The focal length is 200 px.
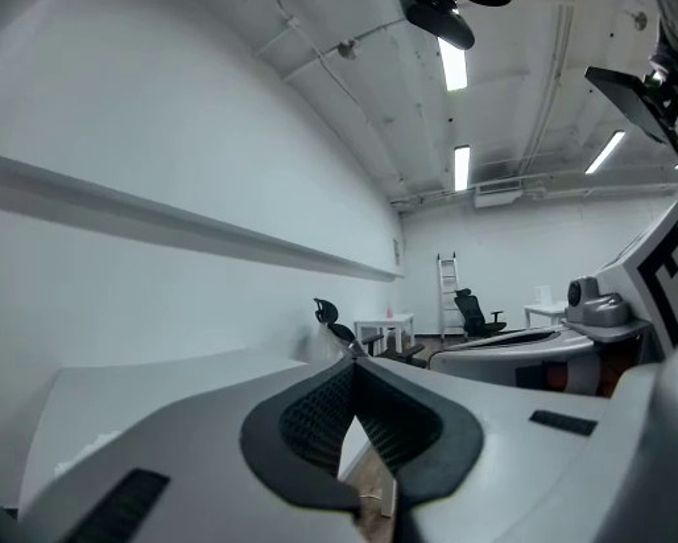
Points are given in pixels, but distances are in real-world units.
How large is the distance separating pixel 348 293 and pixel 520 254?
3.769m

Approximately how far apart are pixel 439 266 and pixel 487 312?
4.614ft

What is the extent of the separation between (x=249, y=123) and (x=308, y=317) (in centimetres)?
158.3

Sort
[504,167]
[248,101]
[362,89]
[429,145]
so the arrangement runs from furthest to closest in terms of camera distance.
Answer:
[504,167], [429,145], [362,89], [248,101]

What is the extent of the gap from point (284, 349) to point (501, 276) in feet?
13.933

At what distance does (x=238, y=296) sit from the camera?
1.189 metres

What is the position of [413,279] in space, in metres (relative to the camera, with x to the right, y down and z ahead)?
(1.687, 0.189, 4.326)

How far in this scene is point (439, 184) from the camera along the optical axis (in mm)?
3594

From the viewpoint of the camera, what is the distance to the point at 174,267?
2.877 ft

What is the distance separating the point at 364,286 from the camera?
2.750m

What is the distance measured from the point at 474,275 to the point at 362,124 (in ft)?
11.712

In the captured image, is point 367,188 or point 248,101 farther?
point 367,188

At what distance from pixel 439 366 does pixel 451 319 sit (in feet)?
14.412

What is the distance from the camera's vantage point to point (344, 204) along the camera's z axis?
222.3 centimetres

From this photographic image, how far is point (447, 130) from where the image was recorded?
2.247 meters

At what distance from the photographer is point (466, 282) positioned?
3.736 meters

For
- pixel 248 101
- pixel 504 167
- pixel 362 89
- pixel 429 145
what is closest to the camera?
pixel 248 101

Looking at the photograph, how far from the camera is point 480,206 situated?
3535 mm

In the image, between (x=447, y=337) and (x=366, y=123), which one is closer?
(x=366, y=123)

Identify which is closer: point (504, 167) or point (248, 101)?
point (248, 101)

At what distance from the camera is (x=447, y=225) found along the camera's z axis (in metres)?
4.037

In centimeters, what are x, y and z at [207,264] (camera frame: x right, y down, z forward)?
(-75.0, -3.2, 103.8)

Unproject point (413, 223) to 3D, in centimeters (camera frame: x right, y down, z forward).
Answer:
(177.0, -113.1, 445.6)
